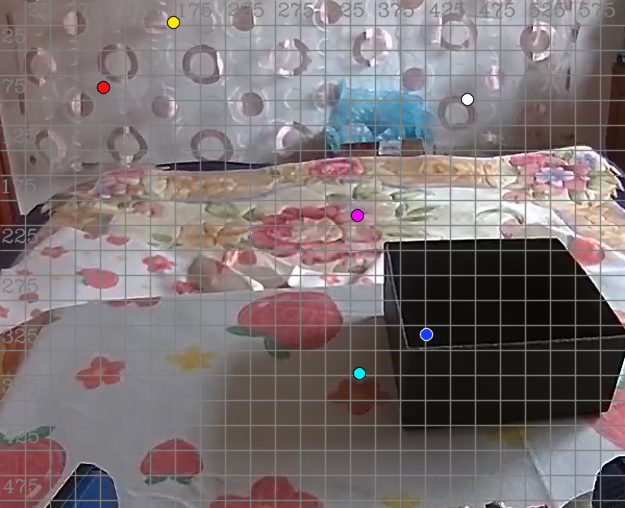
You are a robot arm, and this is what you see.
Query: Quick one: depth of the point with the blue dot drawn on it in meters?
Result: 0.40
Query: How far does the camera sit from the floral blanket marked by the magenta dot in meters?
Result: 1.31
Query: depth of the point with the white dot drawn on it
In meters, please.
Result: 2.15
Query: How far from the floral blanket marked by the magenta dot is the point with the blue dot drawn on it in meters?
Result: 0.92
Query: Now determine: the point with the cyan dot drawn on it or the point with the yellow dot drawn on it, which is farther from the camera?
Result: point with the yellow dot drawn on it
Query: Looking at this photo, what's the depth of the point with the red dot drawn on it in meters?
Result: 2.07
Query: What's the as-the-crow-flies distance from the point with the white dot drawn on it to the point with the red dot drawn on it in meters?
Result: 1.38
